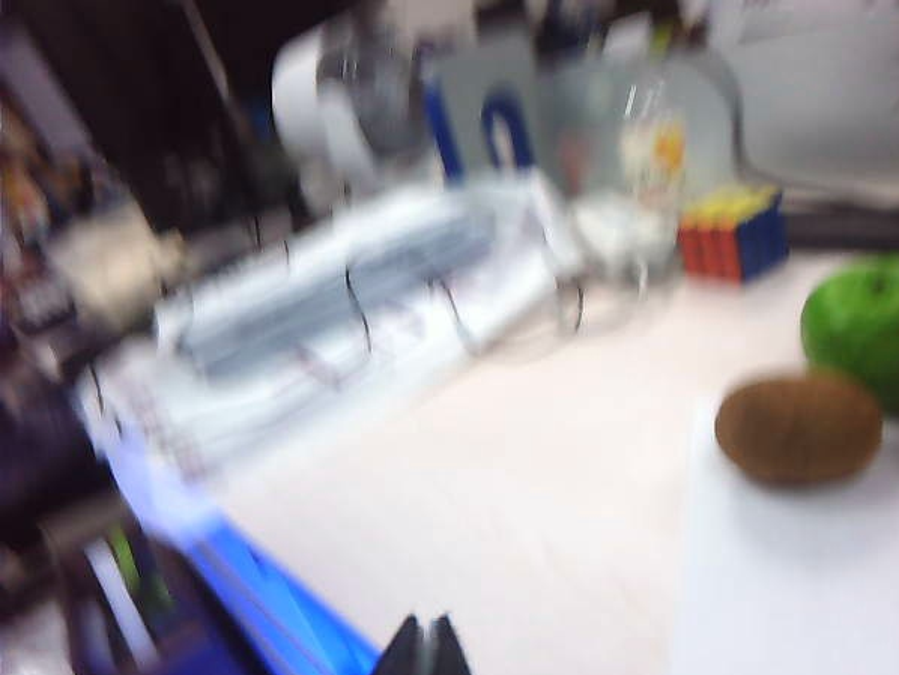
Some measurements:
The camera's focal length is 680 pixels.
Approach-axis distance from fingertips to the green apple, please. 0.232m
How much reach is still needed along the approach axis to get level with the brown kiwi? 0.184m
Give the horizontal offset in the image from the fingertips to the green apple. Right by 0.184m
